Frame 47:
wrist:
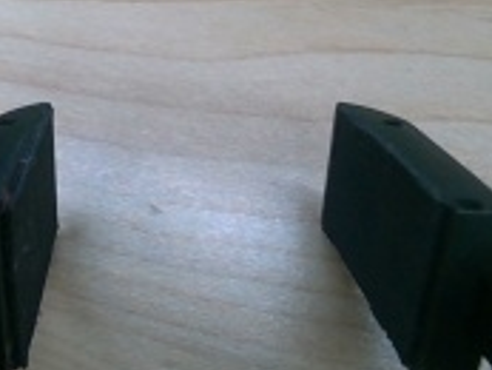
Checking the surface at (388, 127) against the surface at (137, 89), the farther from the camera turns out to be the surface at (137, 89).
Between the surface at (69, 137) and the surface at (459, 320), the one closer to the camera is the surface at (459, 320).
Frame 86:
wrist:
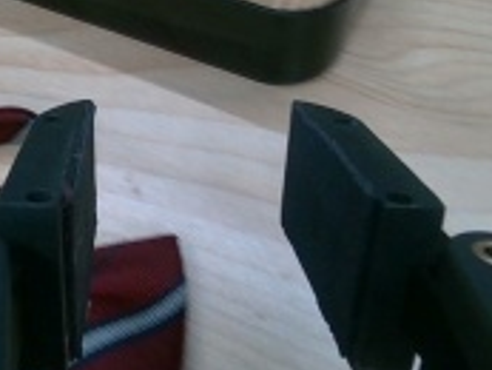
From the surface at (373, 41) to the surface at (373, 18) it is 9 mm.
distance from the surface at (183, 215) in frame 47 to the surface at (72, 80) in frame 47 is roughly 37 mm
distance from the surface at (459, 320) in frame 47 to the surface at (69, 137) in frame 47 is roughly 75 mm
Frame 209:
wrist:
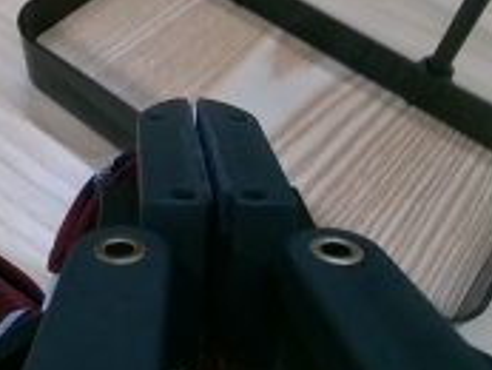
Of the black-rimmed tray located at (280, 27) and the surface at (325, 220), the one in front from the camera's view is the surface at (325, 220).
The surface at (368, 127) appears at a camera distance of 261 mm.
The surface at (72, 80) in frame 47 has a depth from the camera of 123 mm.
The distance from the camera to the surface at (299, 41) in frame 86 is 167 mm.
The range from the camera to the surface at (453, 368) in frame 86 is 70 mm.
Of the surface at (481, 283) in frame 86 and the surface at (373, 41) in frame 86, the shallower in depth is the surface at (481, 283) in frame 86.
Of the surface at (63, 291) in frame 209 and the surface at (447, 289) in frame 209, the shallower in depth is the surface at (63, 291) in frame 209.
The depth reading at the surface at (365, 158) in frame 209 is 252 mm.
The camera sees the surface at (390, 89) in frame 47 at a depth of 129 mm.
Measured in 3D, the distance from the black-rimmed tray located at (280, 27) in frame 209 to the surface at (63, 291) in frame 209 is 238 mm.
